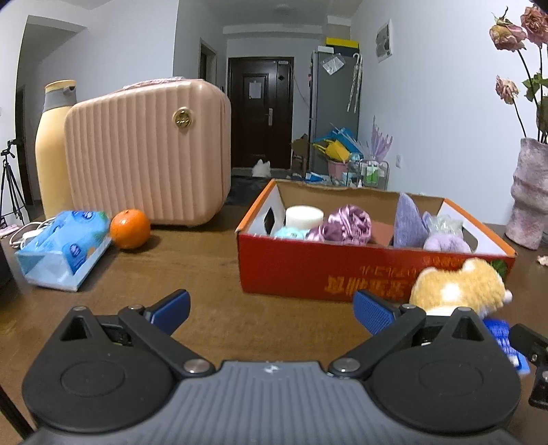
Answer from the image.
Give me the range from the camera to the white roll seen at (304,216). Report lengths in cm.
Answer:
39.3 cm
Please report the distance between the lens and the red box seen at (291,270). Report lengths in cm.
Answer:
24.3 cm
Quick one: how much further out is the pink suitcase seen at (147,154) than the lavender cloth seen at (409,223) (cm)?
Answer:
4.7 cm
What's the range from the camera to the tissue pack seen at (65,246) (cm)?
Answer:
22.6 cm
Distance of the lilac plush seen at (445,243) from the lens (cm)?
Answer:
26.7 cm
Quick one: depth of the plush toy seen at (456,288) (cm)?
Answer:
17.4 cm
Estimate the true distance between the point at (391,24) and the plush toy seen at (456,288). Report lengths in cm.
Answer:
223.1 cm
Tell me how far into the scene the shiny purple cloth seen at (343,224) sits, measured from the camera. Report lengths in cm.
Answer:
29.1 cm
